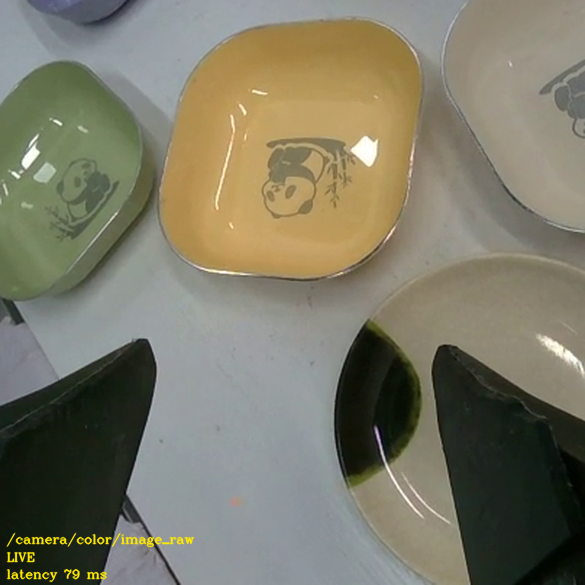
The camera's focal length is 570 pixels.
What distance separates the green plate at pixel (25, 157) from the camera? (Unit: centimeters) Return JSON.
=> {"result_cm": 40.1}
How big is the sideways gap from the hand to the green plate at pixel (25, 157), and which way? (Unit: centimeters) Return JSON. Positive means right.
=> {"right_cm": -20.2}
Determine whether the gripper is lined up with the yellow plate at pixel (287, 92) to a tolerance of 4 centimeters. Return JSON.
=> {"result": false}
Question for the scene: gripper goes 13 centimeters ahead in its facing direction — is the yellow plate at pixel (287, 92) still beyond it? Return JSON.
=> {"result": true}
